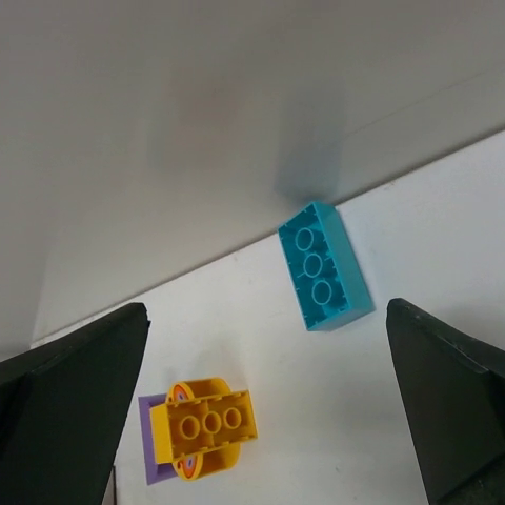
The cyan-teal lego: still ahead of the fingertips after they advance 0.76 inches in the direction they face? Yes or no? Yes
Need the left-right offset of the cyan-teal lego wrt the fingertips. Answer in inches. Right 1.2 inches
